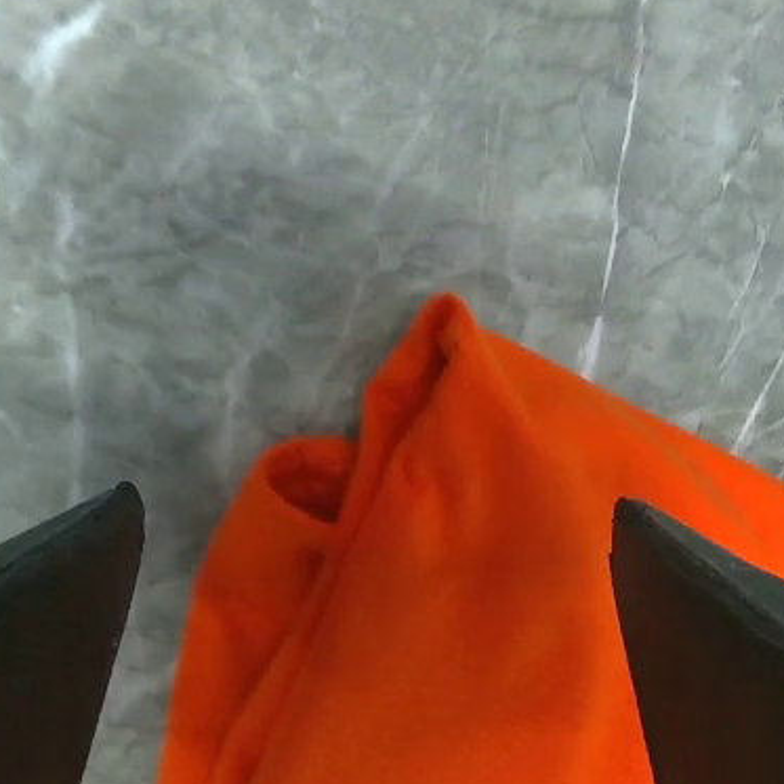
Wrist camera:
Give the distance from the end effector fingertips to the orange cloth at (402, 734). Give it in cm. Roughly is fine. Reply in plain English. Close to 6 cm.
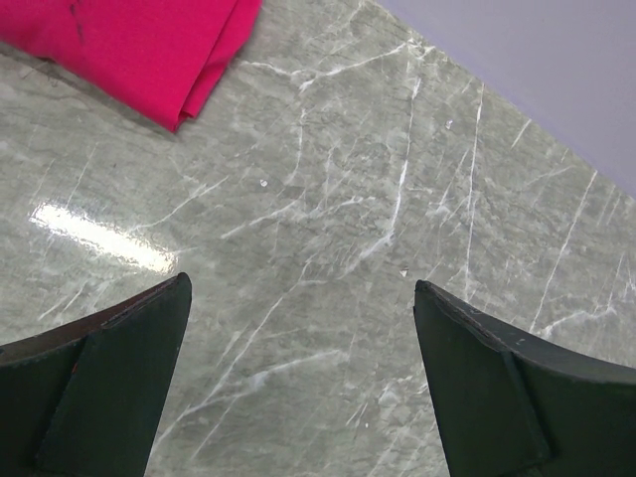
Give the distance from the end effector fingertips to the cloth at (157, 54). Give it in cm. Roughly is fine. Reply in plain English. Close to 26 cm.
